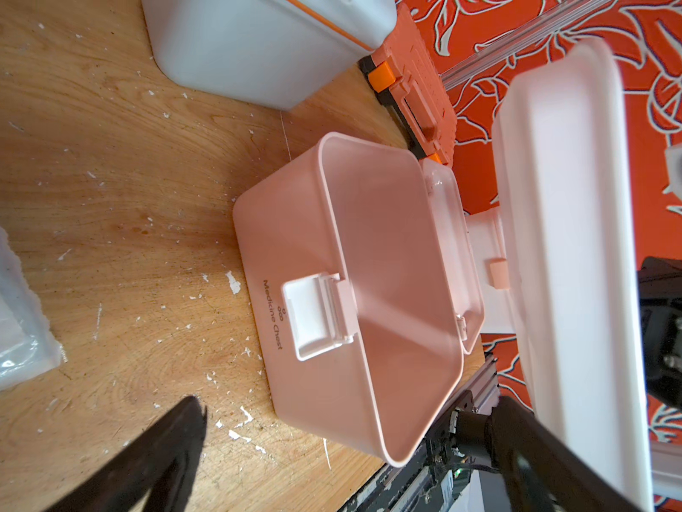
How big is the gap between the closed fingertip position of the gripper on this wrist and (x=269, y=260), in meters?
0.156

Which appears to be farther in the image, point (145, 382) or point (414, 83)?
point (414, 83)

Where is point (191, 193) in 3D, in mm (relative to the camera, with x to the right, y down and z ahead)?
(-125, -50, 244)

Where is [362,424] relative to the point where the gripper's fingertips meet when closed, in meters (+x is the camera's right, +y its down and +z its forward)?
(0.010, 0.051, 0.086)

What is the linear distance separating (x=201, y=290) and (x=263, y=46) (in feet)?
0.611

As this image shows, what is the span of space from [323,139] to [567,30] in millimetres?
811

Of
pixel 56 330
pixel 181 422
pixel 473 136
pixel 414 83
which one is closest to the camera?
pixel 181 422

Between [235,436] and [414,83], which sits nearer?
[235,436]

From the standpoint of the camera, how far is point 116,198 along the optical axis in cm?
20.6

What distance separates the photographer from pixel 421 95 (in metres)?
0.516

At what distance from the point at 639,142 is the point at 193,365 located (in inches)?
33.42

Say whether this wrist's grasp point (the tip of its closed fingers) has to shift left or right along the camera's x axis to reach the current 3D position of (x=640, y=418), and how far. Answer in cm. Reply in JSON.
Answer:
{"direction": "right", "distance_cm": 13.0}

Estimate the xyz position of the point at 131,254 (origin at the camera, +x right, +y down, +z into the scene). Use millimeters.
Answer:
(-148, -1, 208)

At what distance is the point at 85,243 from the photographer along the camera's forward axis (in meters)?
0.190

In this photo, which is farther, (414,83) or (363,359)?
(414,83)

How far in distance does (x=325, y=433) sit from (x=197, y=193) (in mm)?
208

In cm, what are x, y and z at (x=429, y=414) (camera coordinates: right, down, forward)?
(7.4, 12.3, 23.9)

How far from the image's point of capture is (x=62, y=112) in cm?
19.2

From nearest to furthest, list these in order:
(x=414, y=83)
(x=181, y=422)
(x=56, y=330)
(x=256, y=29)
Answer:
1. (x=181, y=422)
2. (x=56, y=330)
3. (x=256, y=29)
4. (x=414, y=83)

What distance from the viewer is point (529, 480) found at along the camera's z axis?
0.260ft

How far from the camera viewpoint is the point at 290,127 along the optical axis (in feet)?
1.114

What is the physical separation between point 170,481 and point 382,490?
36.2 cm

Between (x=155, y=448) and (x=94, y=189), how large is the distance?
0.629ft

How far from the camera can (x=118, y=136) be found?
0.697ft

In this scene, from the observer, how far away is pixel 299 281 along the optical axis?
17.5 cm

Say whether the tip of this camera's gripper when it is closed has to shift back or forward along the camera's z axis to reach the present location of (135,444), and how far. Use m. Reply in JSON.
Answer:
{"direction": "back", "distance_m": 0.022}

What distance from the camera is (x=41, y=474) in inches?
6.44
